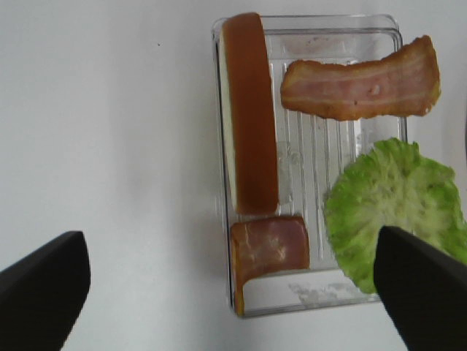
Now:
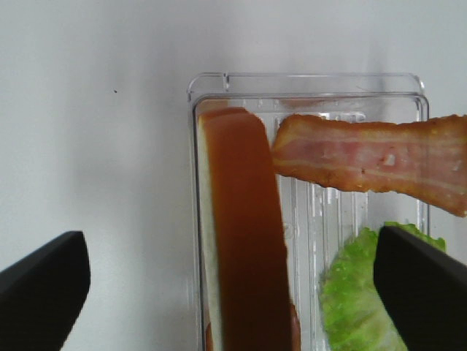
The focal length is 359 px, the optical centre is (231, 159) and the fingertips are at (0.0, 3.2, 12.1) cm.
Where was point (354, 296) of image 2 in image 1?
[353, 210]
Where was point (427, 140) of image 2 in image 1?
[401, 65]
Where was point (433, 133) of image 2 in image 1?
[404, 58]
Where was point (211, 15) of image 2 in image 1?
out of view
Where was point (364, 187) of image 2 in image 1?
[357, 116]
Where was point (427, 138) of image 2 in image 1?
[401, 63]
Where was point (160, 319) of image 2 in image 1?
[195, 224]
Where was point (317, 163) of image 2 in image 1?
[318, 99]
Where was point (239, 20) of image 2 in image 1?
out of view
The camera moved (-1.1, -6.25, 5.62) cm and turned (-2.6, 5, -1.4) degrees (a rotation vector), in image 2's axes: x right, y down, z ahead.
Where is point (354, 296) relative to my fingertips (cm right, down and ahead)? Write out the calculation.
In image 1: (353, 210)
Lens distortion: small
Without the rotation = (353, 210) rotated by (2.6, -5, 1.4) degrees = (317, 195)
Parallax in y = 195 − 296 = -101 px
Pixels from centre = 195 − 159 = 36 px
Depth = (focal length × move down − pixels from centre × move ahead) / parallax = (359 × (-6.25) − 36 × 5.62) / (-101) = (-2243.75 − 202.32) / (-101) = -2446.07 / (-101) = 24.2 cm
Right of the camera ≈ 8.2 cm
Down from the camera ≈ 9.1 cm
Offset = (right, down, depth) − fingertips = (8.2, 9.1, 24.2) − (0.0, 3.2, 12.1) = (8.2, 5.9, 12.1) cm
Is that point where the fingertips would close? no
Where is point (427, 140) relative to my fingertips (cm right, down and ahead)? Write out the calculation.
In image 1: (401, 65)
Lens distortion: small
Without the rotation = (401, 65) rotated by (2.6, -5, 1.4) degrees = (368, 55)
Parallax in y = 55 − 140 = -85 px
Pixels from centre = 55 − 159 = -104 px
Depth = (focal length × move down − pixels from centre × move ahead) / parallax = (359 × (-6.25) − (-104) × 5.62) / (-85) = (-2243.75 − (-584.48)) / (-85) = -1659.27 / (-85) = 19.5 cm
Right of the camera = (x − centre x) × depth / focal length = (427 − 231) × 19.5 / 359 = 10.6 cm
Down from the camera = (y − centre y) × depth / focal length = (140 − 159) × 19.5 / 359 = -1.0 cm
Offset = (right, down, depth) − fingertips = (10.6, -1.0, 19.5) − (0.0, 3.2, 12.1) = (10.6, -4.2, 7.4) cm
Is that point where the fingertips would close? no
